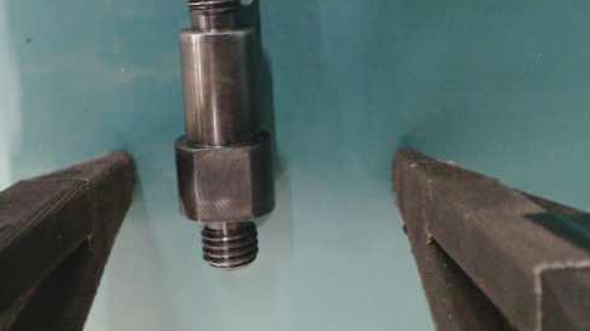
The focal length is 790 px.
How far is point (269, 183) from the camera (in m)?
0.16
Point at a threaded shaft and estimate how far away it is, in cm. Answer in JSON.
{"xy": [230, 246], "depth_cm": 16.2}
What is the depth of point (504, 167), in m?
0.17
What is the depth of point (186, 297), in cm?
18.0
